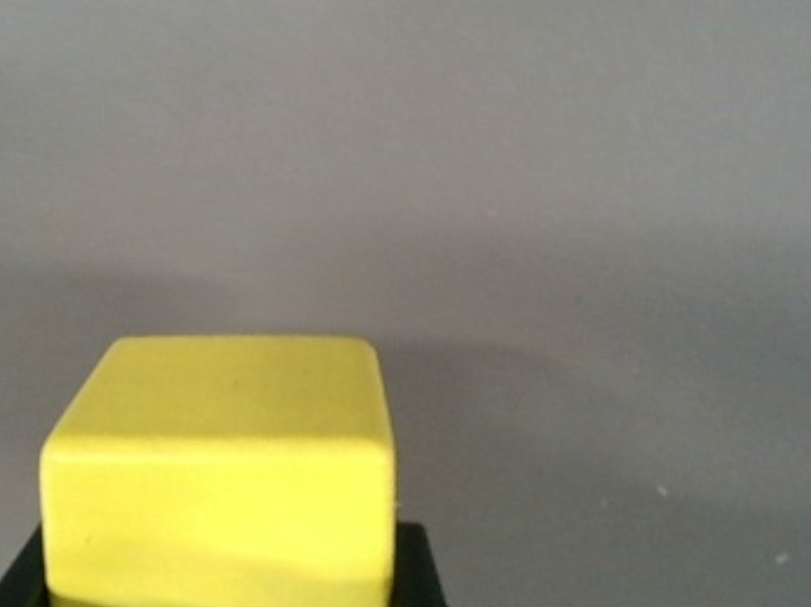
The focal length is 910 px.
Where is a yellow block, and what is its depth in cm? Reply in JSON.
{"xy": [214, 467], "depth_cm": 12.4}
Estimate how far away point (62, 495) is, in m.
0.12
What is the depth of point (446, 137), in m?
0.23
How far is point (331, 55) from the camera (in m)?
0.22
